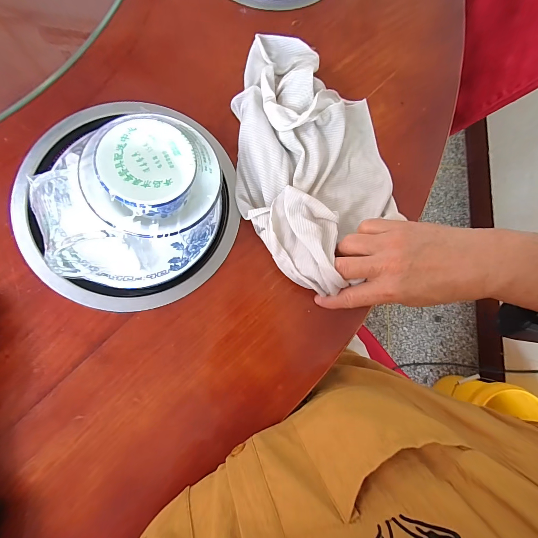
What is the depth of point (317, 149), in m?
0.270
